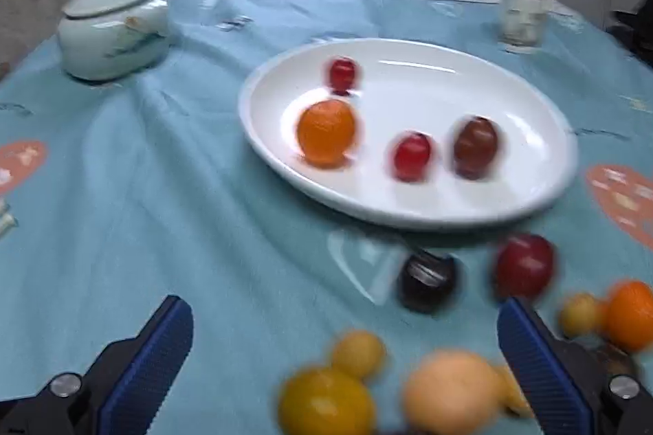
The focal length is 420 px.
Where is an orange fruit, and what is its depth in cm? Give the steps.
Pixel: (326, 126)
Edge pixels: (326, 99), (326, 168)
Size in pixels = 168 - 99 = 69 px
Physical size ≈ 4.5 cm
Depth = focal length · physical size / size in pixels = 420 · 4.5 / 69 = 27.4 cm
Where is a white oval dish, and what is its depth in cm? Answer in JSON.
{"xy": [414, 86], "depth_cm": 38.8}
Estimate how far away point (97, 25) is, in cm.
34.7
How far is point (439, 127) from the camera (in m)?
0.342
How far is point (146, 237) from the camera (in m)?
0.235
